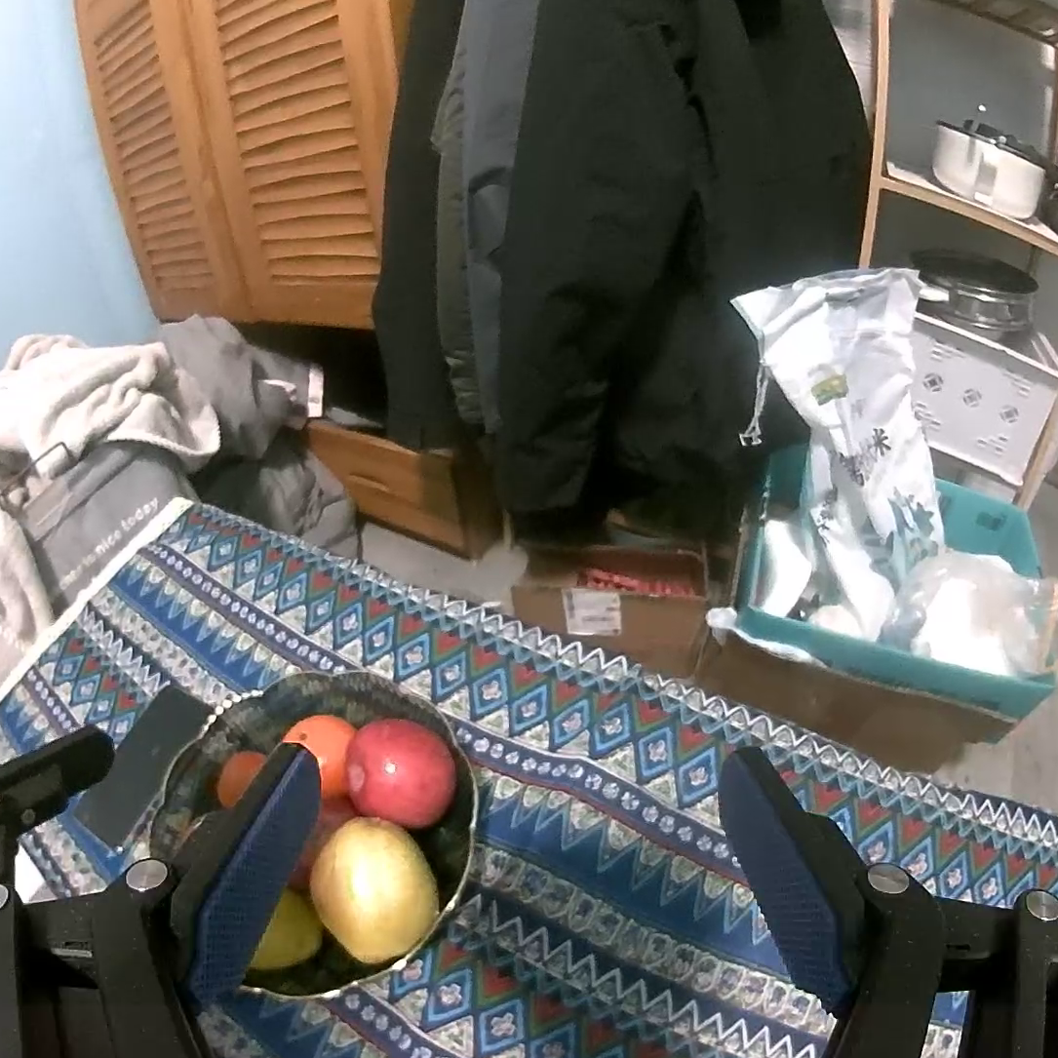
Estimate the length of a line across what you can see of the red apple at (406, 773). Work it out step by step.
True size ≈ 7.2 cm
Edge pixels: (346, 755), (455, 788)
Size in the image = √((455 - 346)² + (788 - 755)²) = 114 px
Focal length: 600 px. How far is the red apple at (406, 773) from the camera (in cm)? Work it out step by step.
Depth = focal length × true size / size in the image = 600 × 7.2 / 114 = 37.9 cm
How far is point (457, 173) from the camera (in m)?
0.470
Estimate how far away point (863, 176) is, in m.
0.466
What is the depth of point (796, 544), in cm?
58.2
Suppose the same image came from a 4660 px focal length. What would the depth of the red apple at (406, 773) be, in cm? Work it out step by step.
Depth = focal length × true size / size in the image = 4660 × 7.2 / 114 = 294.3 cm
